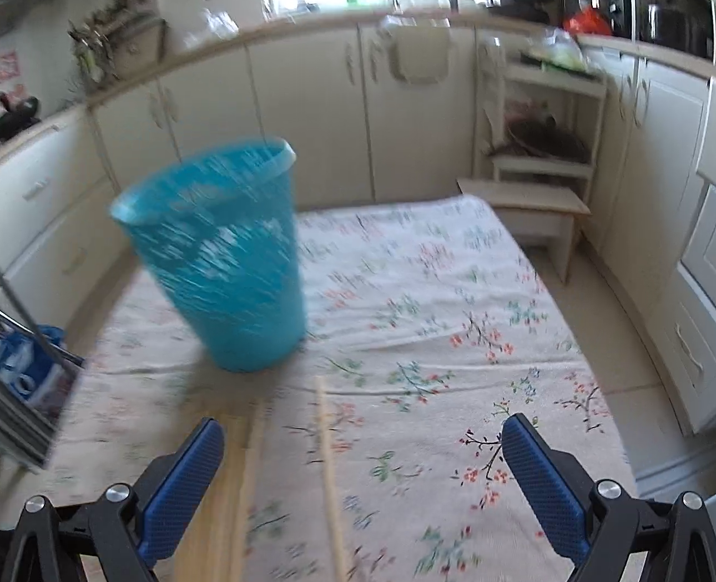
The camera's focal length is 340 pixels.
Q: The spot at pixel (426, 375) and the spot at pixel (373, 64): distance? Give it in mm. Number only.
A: 1068
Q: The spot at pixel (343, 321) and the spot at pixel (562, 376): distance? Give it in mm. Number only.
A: 200
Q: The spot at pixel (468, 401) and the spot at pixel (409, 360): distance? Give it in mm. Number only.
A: 60
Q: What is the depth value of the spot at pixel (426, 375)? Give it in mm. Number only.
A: 260
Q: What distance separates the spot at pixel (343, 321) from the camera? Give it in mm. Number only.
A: 316
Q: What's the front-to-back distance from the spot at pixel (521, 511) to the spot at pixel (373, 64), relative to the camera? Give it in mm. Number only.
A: 784
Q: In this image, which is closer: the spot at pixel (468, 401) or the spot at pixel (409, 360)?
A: spot at pixel (468, 401)
